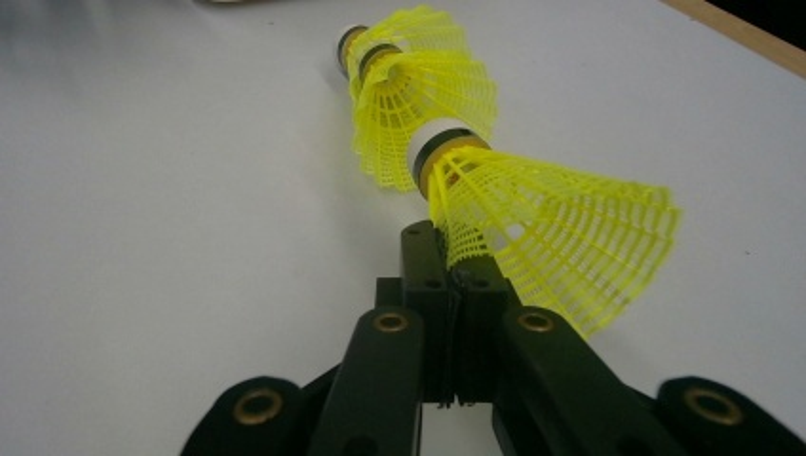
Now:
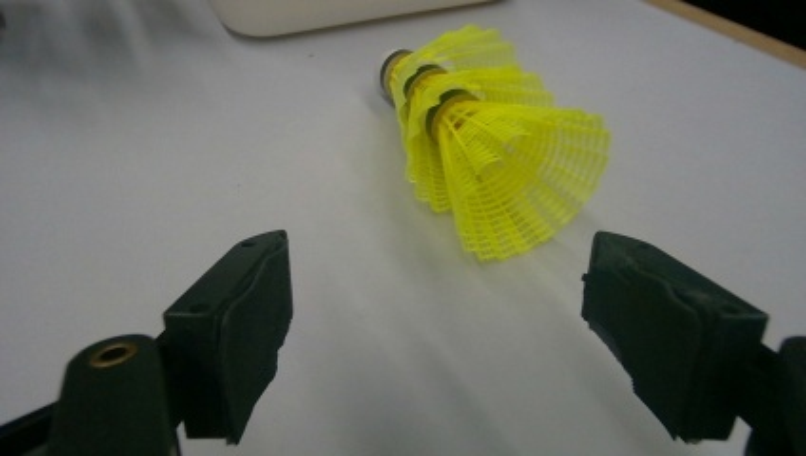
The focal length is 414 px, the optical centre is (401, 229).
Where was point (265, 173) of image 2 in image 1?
[219, 142]
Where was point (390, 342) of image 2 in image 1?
[324, 298]
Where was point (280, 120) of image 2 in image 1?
[237, 90]
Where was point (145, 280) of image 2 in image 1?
[103, 240]
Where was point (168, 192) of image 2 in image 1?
[126, 159]
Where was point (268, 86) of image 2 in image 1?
[227, 55]
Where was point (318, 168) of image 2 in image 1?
[270, 138]
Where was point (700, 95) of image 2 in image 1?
[645, 73]
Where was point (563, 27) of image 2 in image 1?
out of view
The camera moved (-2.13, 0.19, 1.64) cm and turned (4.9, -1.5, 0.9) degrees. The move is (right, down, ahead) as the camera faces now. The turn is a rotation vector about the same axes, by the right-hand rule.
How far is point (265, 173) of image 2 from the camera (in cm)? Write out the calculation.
Match in image 1: (219, 142)
Lens distortion: small
Corrected for the turn = (219, 142) rotated by (-4.9, 1.5, -0.9) degrees = (233, 182)
Shift in x = 233 - 265 = -32 px
Pixels from centre = 233 - 401 = -168 px
Depth = (focal length × move right - pixels from centre × move ahead) / shift = (414 × (-2.13) - (-168) × 1.64) / (-32) = (-881.82 - (-275.52)) / (-32) = -606.3 / (-32) = 18.9 cm
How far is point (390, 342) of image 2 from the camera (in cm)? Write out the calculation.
Match in image 1: (324, 298)
Lens distortion: small
Corrected for the turn = (324, 298) rotated by (-4.9, 1.5, -0.9) degrees = (335, 336)
Shift in x = 335 - 390 = -55 px
Pixels from centre = 335 - 401 = -66 px
Depth = (focal length × move right - pixels from centre × move ahead) / shift = (414 × (-2.13) - (-66) × 1.64) / (-55) = (-881.82 - (-108.24)) / (-55) = -773.58 / (-55) = 14.1 cm
